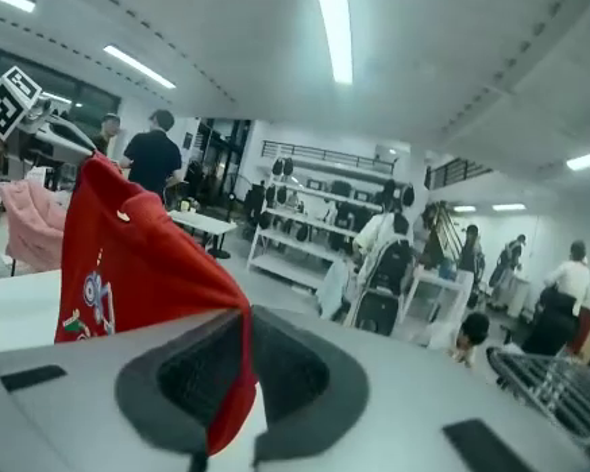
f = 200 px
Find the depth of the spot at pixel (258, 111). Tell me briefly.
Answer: From where the picture was taken, the spot at pixel (258, 111) is about 3.48 m away.
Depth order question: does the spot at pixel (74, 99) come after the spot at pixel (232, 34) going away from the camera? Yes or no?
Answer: Yes
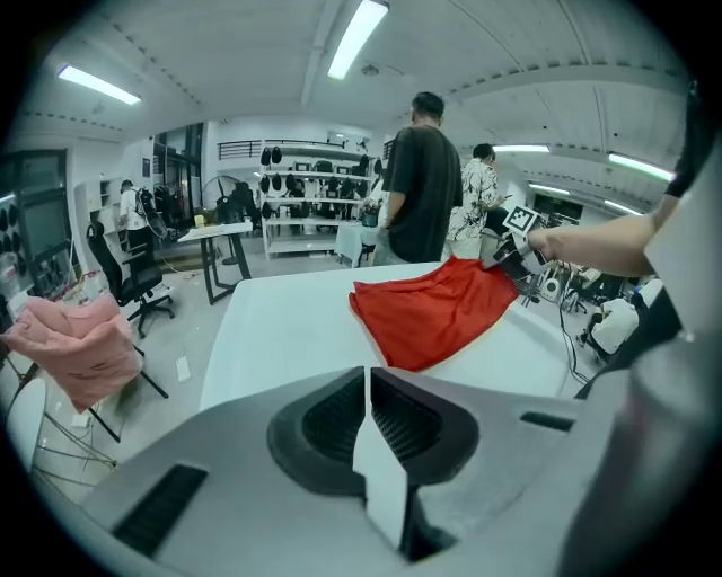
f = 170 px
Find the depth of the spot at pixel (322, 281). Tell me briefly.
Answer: From where the picture was taken, the spot at pixel (322, 281) is about 0.48 m away.
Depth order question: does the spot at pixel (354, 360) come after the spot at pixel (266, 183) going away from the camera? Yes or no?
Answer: No
